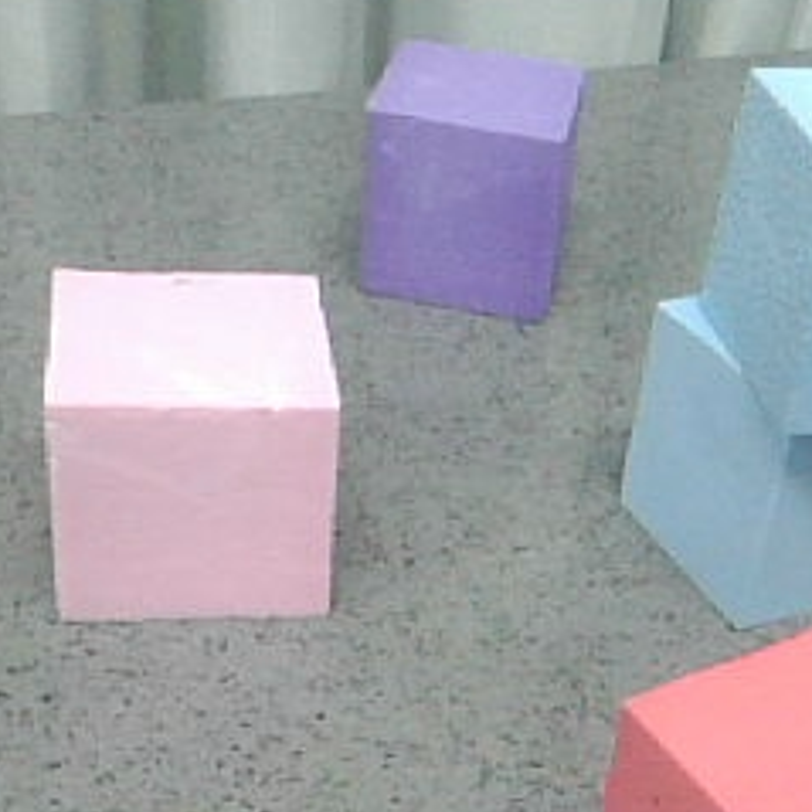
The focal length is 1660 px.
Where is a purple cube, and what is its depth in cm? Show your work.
Location: (473, 130)
Edges: (446, 304), (483, 52)
Size in the image = √((483 − 446)² + (304 − 52)²) = 255 px
True size ≈ 8.0 cm
Depth = focal length × true size ÷ size in the image = 1660 × 8.0 ÷ 255 = 52.1 cm
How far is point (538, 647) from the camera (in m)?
0.40
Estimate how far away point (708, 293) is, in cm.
40.5
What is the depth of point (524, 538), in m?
0.43
